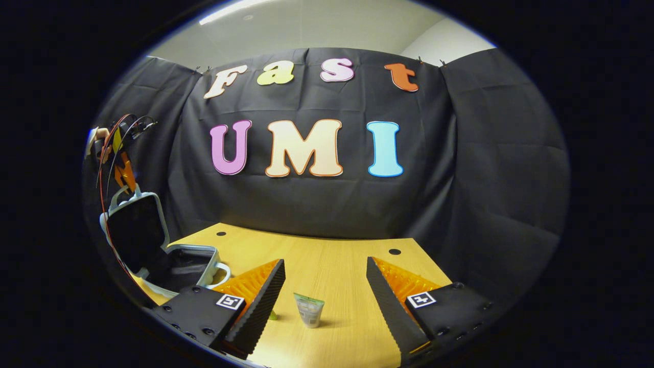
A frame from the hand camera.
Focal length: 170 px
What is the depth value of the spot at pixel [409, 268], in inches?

Estimated at 19.7 in.

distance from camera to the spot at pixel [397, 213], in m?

It's roughly 0.766 m from the lens.

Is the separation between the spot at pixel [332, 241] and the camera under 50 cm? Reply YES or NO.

NO

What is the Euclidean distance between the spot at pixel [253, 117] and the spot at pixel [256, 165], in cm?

Estimated: 31.3 cm.

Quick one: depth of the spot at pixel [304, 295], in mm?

I'd say 383 mm.

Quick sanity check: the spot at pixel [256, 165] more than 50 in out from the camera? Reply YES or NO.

NO

